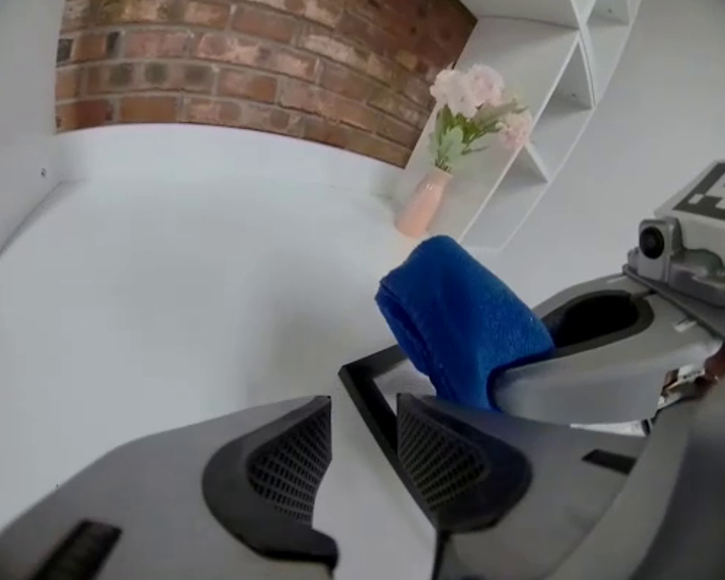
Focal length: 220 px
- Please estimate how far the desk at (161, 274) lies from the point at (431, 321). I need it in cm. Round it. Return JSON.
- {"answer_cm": 21}
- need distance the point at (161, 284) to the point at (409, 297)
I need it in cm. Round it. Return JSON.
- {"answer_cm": 19}
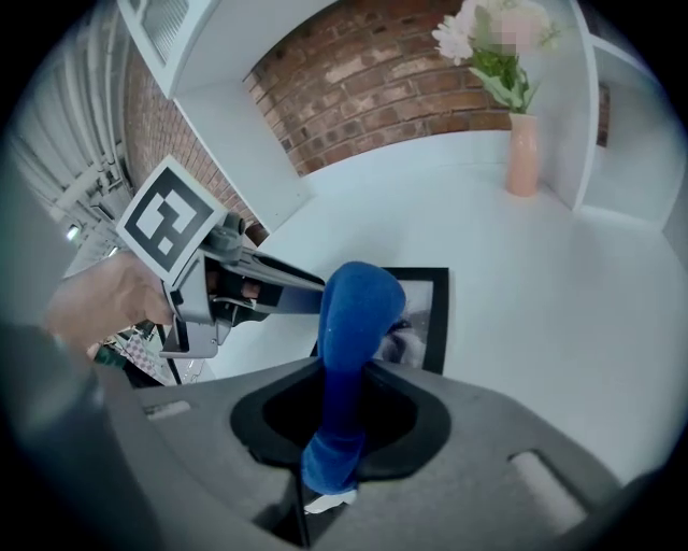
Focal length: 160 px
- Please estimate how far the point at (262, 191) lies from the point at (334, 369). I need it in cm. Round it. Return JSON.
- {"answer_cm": 53}
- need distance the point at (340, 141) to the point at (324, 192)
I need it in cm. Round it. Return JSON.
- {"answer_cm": 19}
